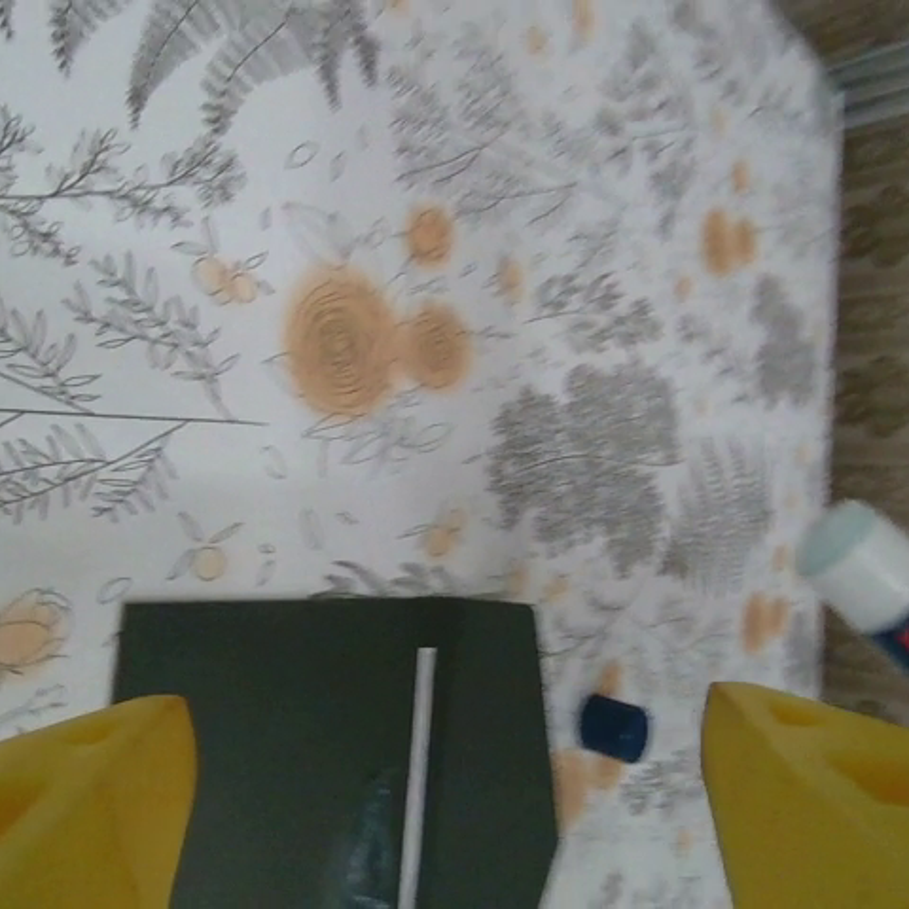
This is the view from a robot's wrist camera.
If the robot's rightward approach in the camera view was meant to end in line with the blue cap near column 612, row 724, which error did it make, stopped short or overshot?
stopped short
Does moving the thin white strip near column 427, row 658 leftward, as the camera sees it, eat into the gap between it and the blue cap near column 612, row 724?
no
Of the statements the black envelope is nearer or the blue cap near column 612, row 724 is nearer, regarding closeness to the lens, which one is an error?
the blue cap is nearer
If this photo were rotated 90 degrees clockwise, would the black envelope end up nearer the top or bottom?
top
